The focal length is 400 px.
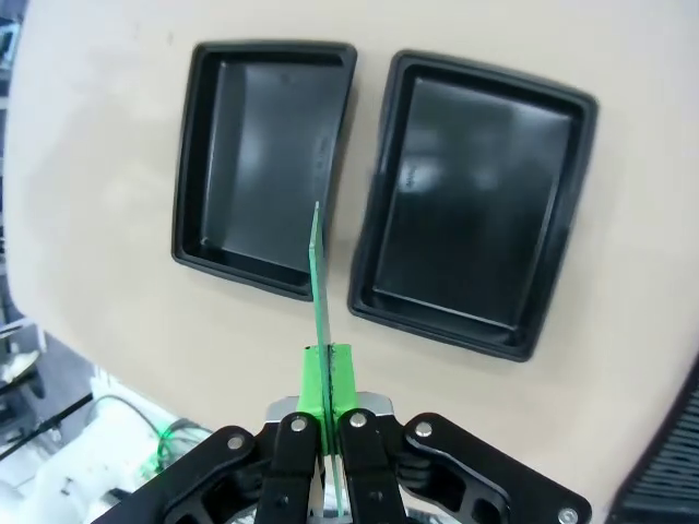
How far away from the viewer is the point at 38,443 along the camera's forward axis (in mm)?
2351

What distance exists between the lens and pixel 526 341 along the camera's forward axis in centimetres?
25.6

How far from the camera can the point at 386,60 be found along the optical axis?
0.857 feet

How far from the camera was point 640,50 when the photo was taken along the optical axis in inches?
7.92

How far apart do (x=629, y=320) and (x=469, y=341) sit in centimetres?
13.5

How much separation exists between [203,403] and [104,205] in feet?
0.80

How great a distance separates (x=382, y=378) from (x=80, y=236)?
0.38 m

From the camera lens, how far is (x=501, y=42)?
0.23 metres

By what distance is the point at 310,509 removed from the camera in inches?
2.98

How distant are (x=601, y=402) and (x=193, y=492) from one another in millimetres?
320

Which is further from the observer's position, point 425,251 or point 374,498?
point 425,251

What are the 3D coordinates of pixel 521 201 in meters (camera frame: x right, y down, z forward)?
(0.119, -0.049, 0.257)

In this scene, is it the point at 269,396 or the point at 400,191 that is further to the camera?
the point at 269,396

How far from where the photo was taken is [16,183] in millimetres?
426

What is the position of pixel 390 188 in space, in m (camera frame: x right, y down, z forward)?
(0.027, -0.059, 0.273)

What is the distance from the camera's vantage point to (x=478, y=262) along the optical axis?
0.28 metres

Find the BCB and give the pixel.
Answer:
(320,272)

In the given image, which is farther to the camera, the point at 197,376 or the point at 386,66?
the point at 197,376
